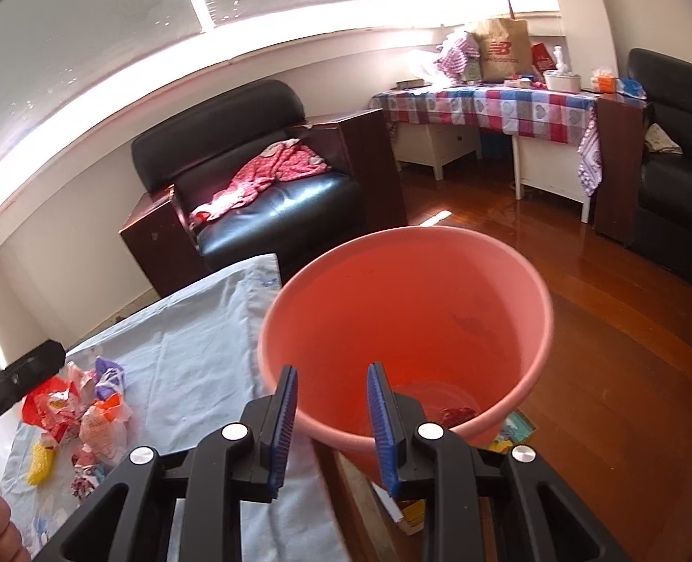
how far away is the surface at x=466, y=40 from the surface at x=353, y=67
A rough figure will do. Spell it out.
Sixty-seven centimetres
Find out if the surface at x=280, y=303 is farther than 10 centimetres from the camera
Yes
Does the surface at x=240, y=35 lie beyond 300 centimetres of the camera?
No
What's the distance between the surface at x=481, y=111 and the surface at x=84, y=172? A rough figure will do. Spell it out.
One hundred eighty-three centimetres
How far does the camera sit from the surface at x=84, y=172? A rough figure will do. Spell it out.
One hundred two centimetres
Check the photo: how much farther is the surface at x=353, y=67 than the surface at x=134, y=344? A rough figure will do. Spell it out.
One hundred seventeen centimetres
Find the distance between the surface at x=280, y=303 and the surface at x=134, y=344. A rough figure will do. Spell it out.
Twenty-five centimetres
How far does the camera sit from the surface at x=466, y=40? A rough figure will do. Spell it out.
One hundred seventeen centimetres
